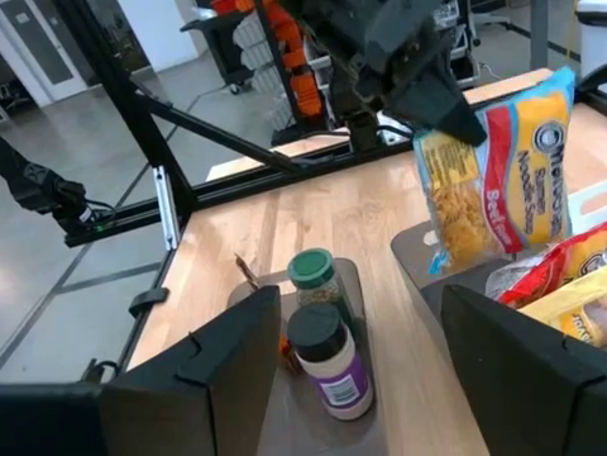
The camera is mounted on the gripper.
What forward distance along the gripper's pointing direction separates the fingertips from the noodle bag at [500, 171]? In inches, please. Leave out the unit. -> 7.8
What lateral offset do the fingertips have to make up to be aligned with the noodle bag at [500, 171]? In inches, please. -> 4.7 to the right
